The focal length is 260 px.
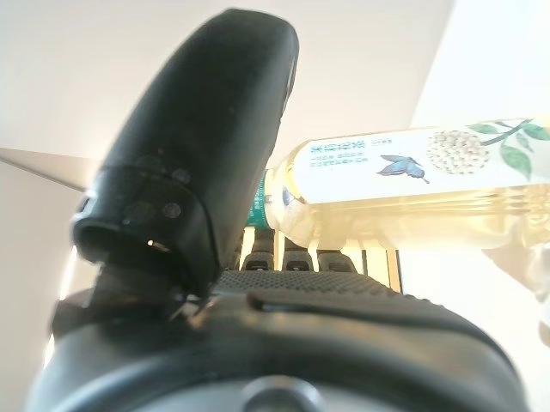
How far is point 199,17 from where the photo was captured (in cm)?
24.2

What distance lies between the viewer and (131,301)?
5.5cm

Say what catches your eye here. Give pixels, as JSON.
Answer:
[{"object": "bottle", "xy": [412, 184]}]

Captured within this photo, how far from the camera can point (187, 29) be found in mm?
254

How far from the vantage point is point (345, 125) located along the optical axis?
1.271 feet
